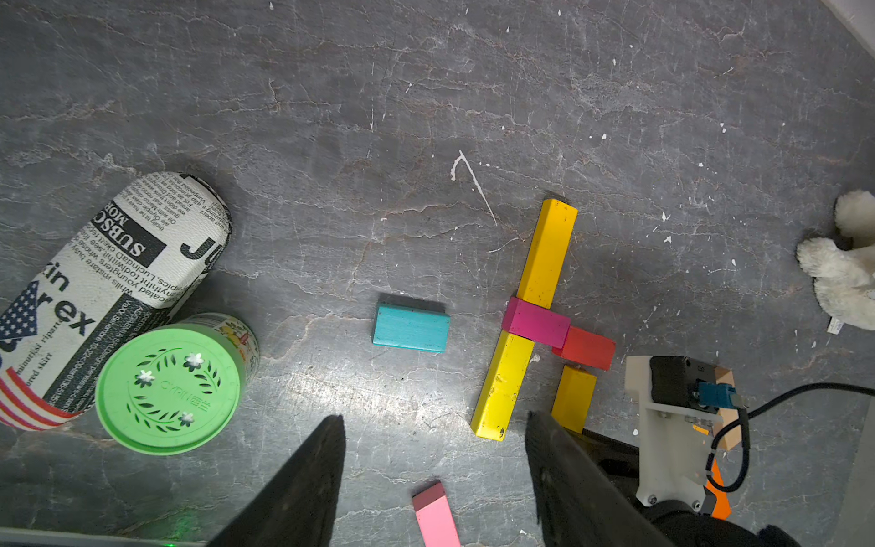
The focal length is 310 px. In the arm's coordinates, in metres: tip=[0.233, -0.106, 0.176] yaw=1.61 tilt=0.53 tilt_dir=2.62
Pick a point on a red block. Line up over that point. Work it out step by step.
Red block: at (587, 348)
Where the gripper would land: (378, 326)
Gap right in the picture ≈ 0.198 m
Gap up in the picture ≈ -0.033 m
Picture right, in the arm's axes = (cos(yaw), sin(yaw)) = (cos(1.61), sin(1.61)) = (-0.039, 0.999)
Picture up, in the arm's axes = (-sin(yaw), cos(yaw)) = (-0.999, -0.039)
Move = gap right * picture right + gap up * picture up = 0.198 * (-0.039, 0.999) + (-0.033) * (-0.999, -0.039) = (0.025, 0.199) m
New position = tip + move = (0.233, -0.106) + (0.025, 0.199) = (0.258, 0.093) m
Distance to move = sqrt(0.025^2 + 0.199^2) = 0.201 m
Lined up already (within 0.02 m)? 0.201 >= 0.02, so no
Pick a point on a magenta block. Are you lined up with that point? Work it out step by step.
Magenta block: at (537, 321)
Where the gripper would land: (378, 326)
Gap right in the picture ≈ 0.142 m
Gap up in the picture ≈ -0.004 m
Picture right, in the arm's axes = (cos(yaw), sin(yaw)) = (cos(1.61), sin(1.61)) = (-0.039, 0.999)
Picture up, in the arm's axes = (-sin(yaw), cos(yaw)) = (-0.999, -0.039)
Move = gap right * picture right + gap up * picture up = 0.142 * (-0.039, 0.999) + (-0.004) * (-0.999, -0.039) = (-0.002, 0.142) m
New position = tip + move = (0.233, -0.106) + (-0.002, 0.142) = (0.231, 0.036) m
Distance to move = sqrt((-0.002)^2 + 0.142^2) = 0.142 m
Lined up (within 0.02 m)? 0.142 >= 0.02, so no
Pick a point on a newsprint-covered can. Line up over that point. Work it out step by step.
Newsprint-covered can: at (114, 284)
Where the gripper would land: (378, 326)
Gap right in the picture ≈ -0.151 m
Gap up in the picture ≈ 0.037 m
Picture right, in the arm's axes = (cos(yaw), sin(yaw)) = (cos(1.61), sin(1.61)) = (-0.039, 0.999)
Picture up, in the arm's axes = (-sin(yaw), cos(yaw)) = (-0.999, -0.039)
Move = gap right * picture right + gap up * picture up = -0.151 * (-0.039, 0.999) + 0.037 * (-0.999, -0.039) = (-0.031, -0.152) m
New position = tip + move = (0.233, -0.106) + (-0.031, -0.152) = (0.202, -0.258) m
Distance to move = sqrt((-0.031)^2 + (-0.152)^2) = 0.155 m
Lined up already (within 0.02 m)? 0.155 >= 0.02, so no
